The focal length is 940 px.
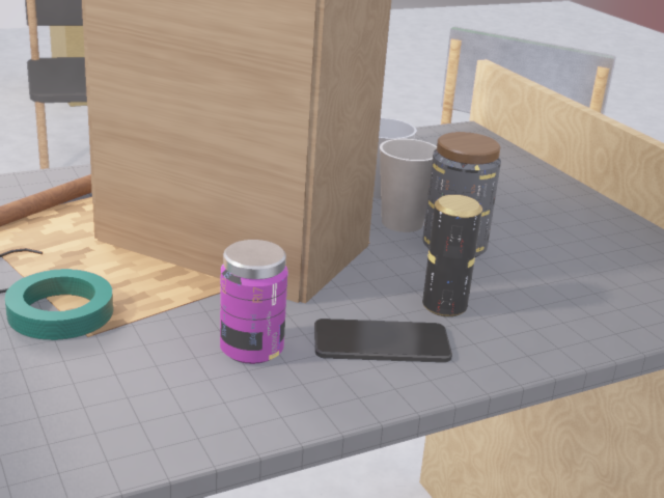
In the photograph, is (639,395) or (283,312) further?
(639,395)

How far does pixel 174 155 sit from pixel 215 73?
12.0 centimetres

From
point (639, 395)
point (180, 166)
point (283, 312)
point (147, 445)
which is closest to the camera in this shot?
point (147, 445)

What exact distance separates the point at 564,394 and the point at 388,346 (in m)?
0.195

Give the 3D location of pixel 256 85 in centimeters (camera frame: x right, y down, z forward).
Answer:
(-8.0, -17.4, 99.9)

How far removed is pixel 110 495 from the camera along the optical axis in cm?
78.6

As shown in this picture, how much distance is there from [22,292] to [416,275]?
0.466 meters

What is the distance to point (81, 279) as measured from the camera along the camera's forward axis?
1.056 meters

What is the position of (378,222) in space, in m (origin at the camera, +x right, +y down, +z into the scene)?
(0.064, -0.037, 1.302)

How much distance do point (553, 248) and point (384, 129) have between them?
0.313 m

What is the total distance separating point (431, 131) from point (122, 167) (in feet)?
2.249

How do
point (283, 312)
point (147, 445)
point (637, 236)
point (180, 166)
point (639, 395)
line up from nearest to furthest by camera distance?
point (147, 445) → point (283, 312) → point (180, 166) → point (637, 236) → point (639, 395)

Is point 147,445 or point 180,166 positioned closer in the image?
point 147,445

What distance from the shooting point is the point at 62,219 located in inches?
48.87

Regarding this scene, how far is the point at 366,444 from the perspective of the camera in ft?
2.937

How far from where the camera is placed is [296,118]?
3.259ft

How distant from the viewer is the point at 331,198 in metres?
1.077

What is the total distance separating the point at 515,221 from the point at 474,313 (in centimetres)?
28.2

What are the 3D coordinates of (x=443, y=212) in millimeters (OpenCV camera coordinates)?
(122, -40, 1029)

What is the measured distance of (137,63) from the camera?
1.059m

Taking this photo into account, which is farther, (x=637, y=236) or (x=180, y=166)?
(x=637, y=236)

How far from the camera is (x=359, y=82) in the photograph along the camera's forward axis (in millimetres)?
1064

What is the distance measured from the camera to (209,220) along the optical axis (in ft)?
3.607
